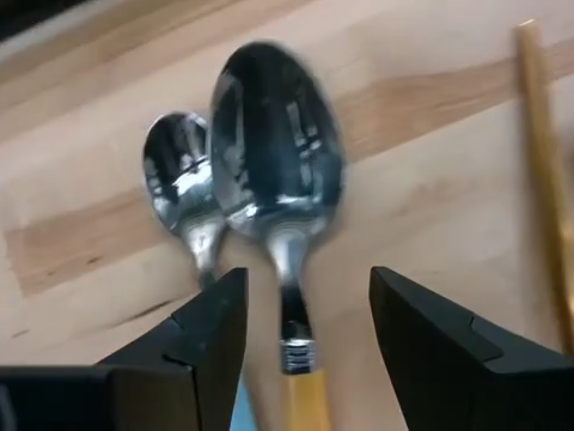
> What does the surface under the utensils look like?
It is pale wood with visible grain and some darker tan bands.
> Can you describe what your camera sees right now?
Two shiny metal spoons, one larger than the other, lie side by side on a light wooden surface. A thin yellowish-brown stick-like object is at the right, and your dark gripper fingers reach in from the bottom.
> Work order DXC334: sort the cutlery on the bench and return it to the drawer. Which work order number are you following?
DXC334
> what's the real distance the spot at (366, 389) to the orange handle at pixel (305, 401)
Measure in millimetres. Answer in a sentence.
From the spot at (366, 389) to the orange handle at pixel (305, 401) it is 21 millimetres.
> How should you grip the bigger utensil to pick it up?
Close gently around its handle.
